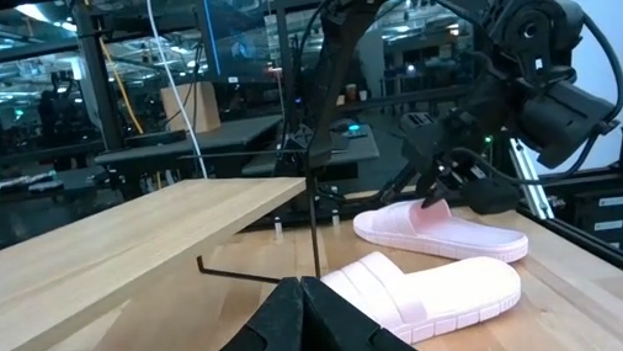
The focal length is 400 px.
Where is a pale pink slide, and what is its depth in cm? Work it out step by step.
Position in the image: (403, 227)
Edges: (361, 213), (527, 244)
Apparent size = √((527 − 361)² + (244 − 213)²) = 169 px
Actual size ≈ 23.7 cm
Distance = focal length × actual size / apparent size = 400 × 23.7 / 169 = 56.1 cm
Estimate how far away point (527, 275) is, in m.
0.47
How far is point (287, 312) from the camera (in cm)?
8.1
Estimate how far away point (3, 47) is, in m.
3.22
